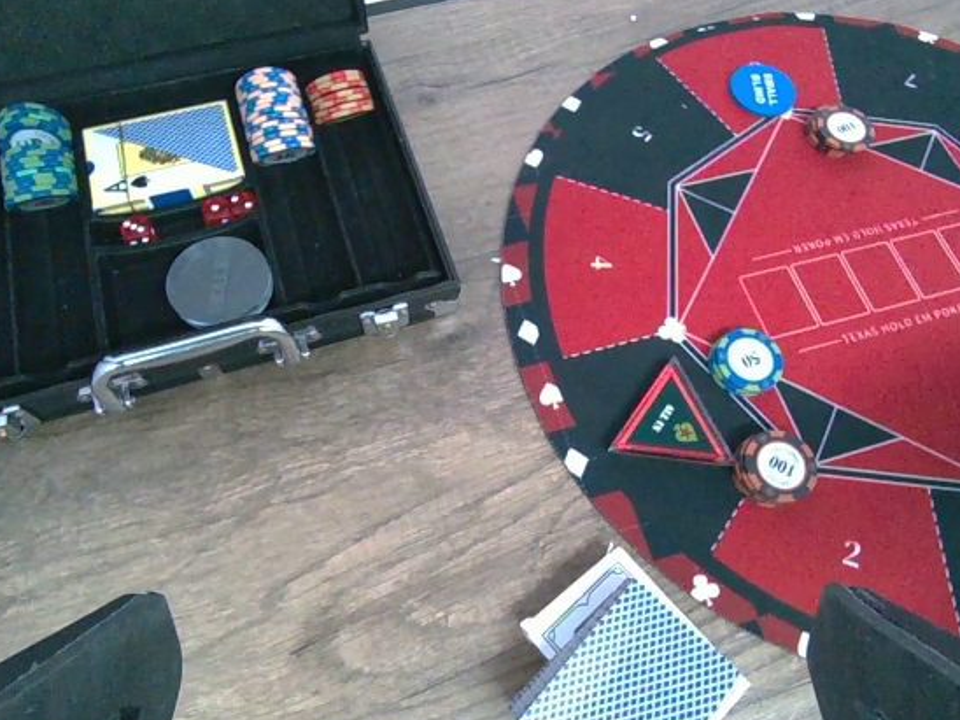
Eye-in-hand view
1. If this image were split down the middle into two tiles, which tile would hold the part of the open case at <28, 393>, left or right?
Left
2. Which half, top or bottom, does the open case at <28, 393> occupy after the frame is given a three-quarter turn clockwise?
Bottom
